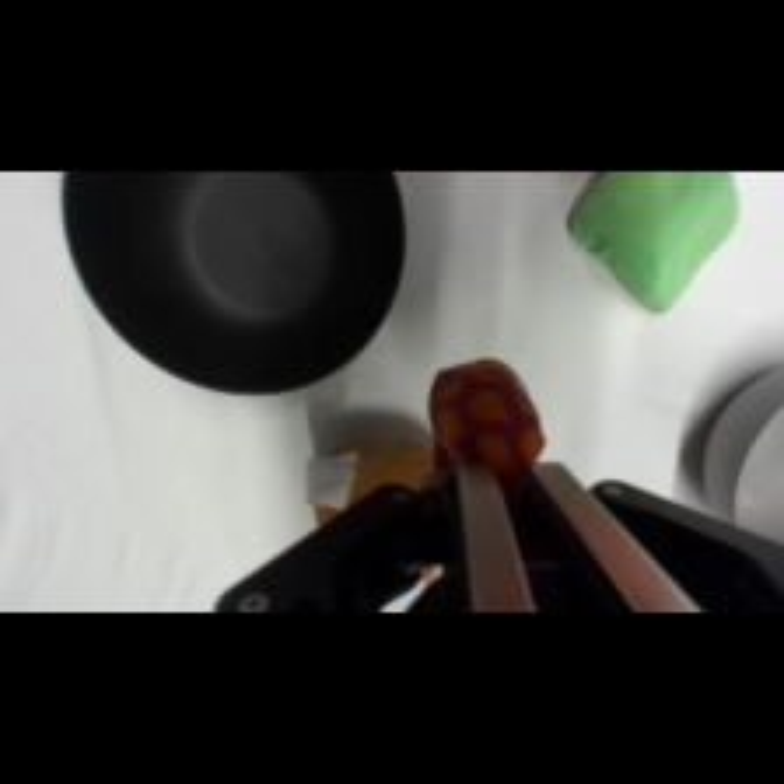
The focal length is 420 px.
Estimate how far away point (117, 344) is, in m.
0.296
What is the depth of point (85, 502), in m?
0.326
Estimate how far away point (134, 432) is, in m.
0.314
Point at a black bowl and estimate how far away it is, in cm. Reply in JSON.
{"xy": [225, 281], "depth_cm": 28.7}
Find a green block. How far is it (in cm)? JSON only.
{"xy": [656, 229], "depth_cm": 26.4}
